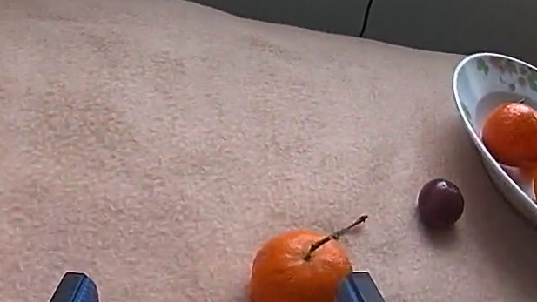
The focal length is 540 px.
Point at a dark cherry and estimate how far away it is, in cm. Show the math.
Position in the image: (440, 201)
Endpoints: (440, 177), (440, 231)
Size in the image = 231 - 177 = 54 px
Actual size ≈ 2.6 cm
Depth = focal length × actual size / size in the image = 540 × 2.6 / 54 = 26.0 cm
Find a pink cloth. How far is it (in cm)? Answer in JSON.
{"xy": [53, 108], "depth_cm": 23.9}
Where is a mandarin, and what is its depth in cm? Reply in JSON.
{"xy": [514, 134], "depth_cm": 26.9}
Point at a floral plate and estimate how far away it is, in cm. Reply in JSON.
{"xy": [476, 93], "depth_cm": 32.0}
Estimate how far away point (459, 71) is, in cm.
30.8
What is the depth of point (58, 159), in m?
0.218
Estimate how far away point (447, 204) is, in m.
0.245
